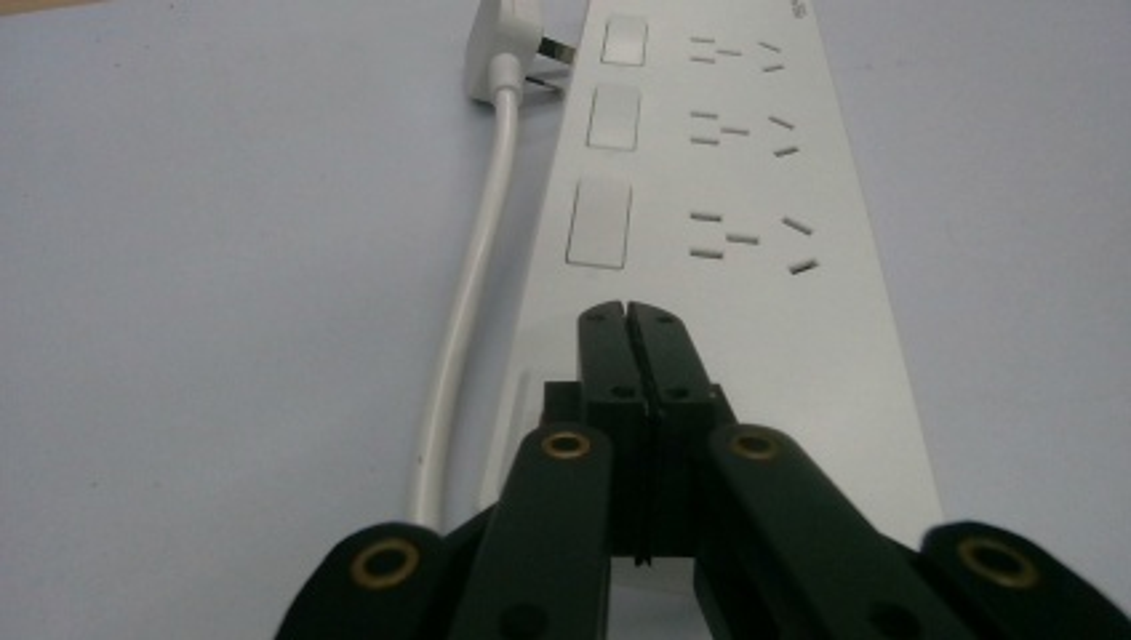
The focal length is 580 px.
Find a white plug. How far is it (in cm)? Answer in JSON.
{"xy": [505, 41], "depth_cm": 19.0}
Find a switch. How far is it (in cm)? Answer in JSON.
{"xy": [598, 233], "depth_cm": 14.3}
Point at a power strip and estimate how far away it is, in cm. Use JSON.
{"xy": [705, 222], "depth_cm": 14.7}
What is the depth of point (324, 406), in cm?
14.1
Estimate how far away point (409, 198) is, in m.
0.18
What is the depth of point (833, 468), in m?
0.10
